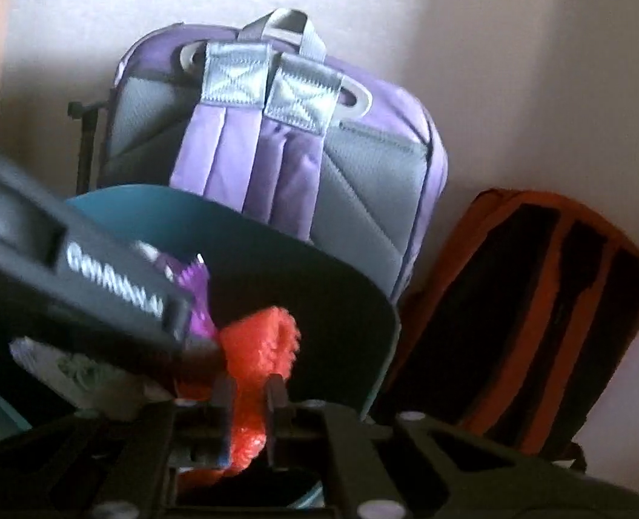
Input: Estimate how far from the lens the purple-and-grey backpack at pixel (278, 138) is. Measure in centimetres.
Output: Roughly 33.4 cm
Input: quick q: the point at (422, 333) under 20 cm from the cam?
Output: No
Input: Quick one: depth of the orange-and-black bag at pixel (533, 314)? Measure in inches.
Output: Roughly 18.0 in
